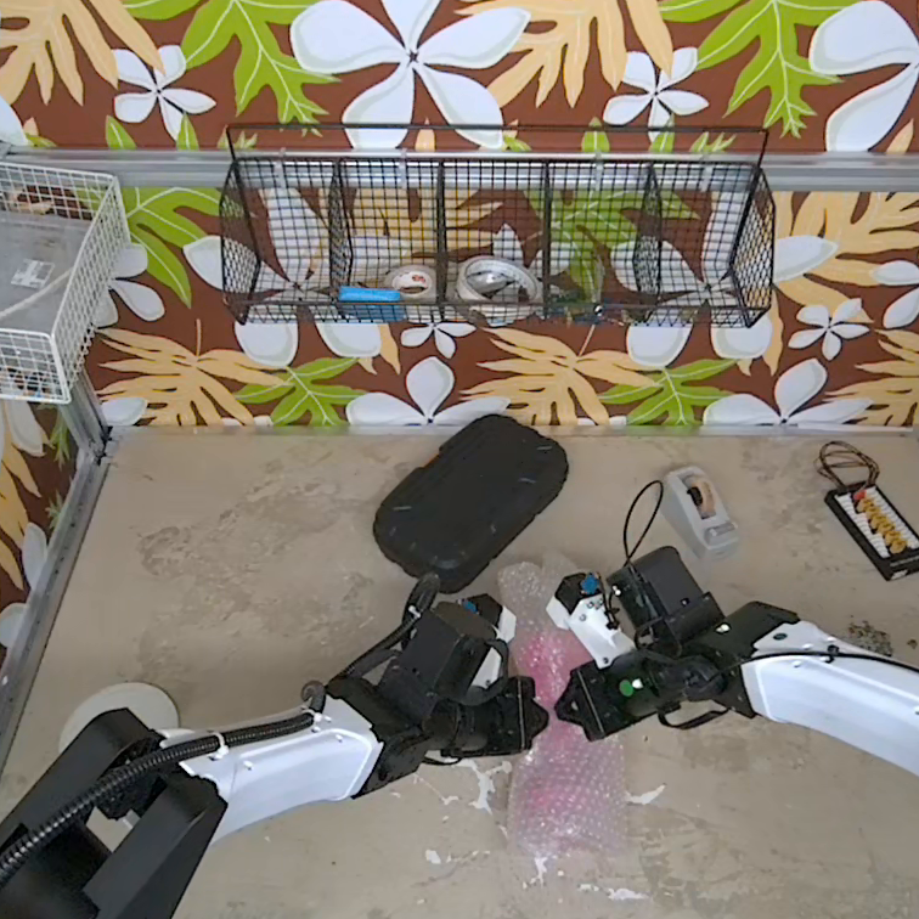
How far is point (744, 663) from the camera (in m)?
0.638
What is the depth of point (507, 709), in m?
0.794
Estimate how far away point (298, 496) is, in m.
1.165
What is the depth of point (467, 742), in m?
0.772
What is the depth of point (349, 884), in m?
0.847
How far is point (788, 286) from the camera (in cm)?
110.2
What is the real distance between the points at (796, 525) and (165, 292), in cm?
84.2
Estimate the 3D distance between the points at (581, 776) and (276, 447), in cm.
65.4
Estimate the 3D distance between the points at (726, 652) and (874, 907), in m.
0.381
